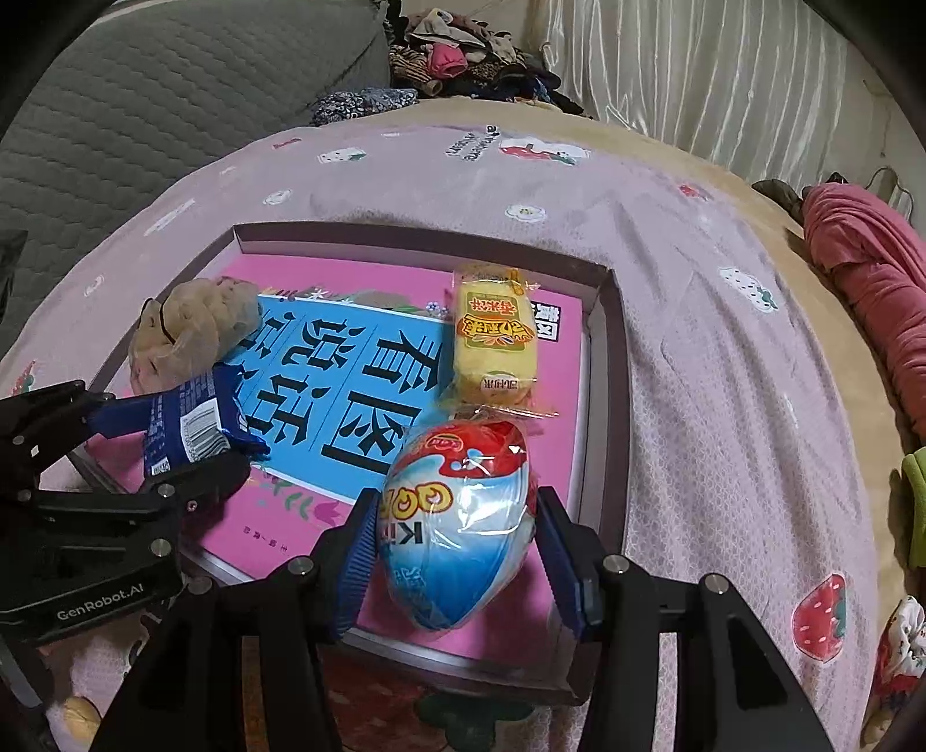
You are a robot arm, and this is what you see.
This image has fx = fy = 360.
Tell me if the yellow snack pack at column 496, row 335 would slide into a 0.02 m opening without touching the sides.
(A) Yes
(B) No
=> B
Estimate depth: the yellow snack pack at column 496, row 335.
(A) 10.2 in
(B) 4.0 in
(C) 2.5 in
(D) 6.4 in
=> D
